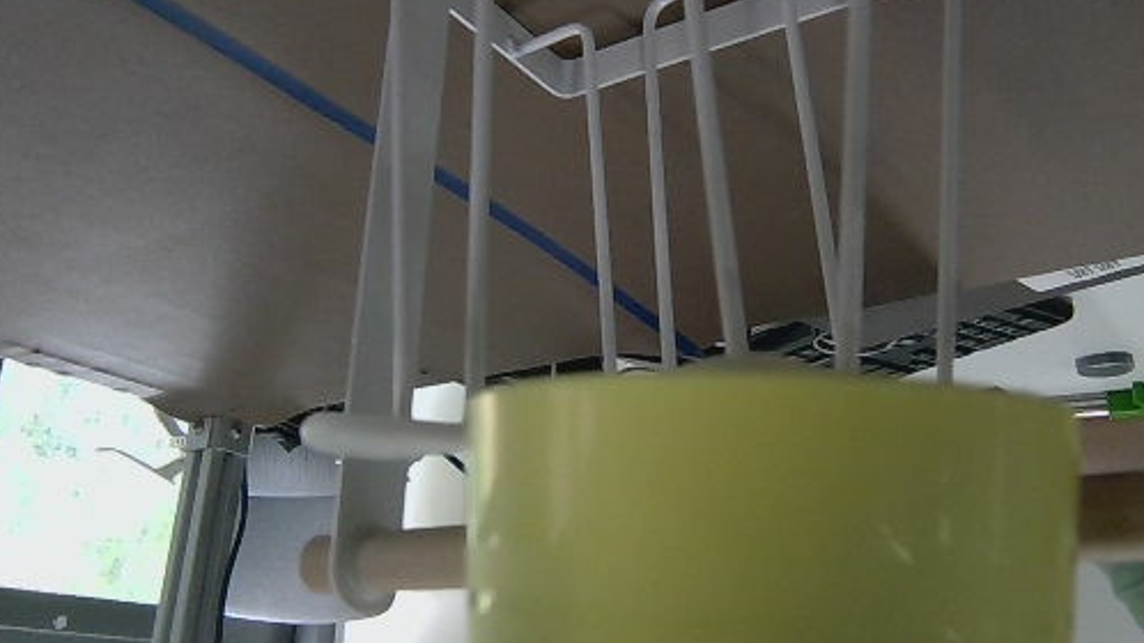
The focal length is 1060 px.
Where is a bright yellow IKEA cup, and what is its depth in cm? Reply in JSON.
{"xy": [775, 595], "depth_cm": 10.5}
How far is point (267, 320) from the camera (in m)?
0.580
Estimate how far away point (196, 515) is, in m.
0.730
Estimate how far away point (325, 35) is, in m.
0.337
